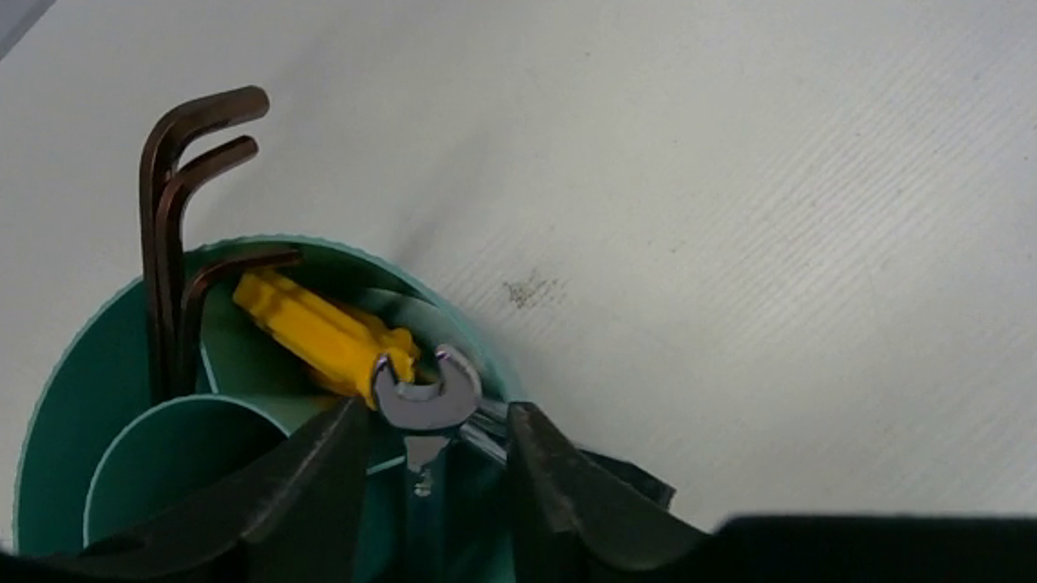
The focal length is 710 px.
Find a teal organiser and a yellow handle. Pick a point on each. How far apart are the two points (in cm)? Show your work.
Teal organiser: pixel (60, 453), depth ≈ 20.8 cm
Yellow handle: pixel (324, 341), depth ≈ 17.4 cm
Offset across the image ≈ 9.2 cm
Depth offset = 20.8 − 17.4 = 3.4 cm
Distance = √(offset across the image² + depth offset²) = √(9.2² + 3.4²) = 9.8 cm
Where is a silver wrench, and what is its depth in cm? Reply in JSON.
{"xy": [428, 399], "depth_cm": 17.3}
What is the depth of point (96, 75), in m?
0.323
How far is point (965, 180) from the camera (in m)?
0.244
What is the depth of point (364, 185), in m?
0.290
